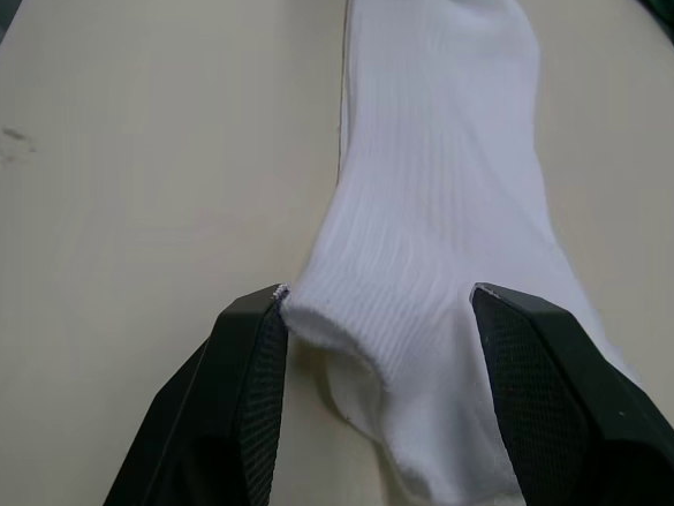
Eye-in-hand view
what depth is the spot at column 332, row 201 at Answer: 0.122 m.
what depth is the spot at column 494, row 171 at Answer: 0.159 m.
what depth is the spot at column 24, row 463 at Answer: 0.079 m.
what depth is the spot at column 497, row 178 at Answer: 0.157 m.
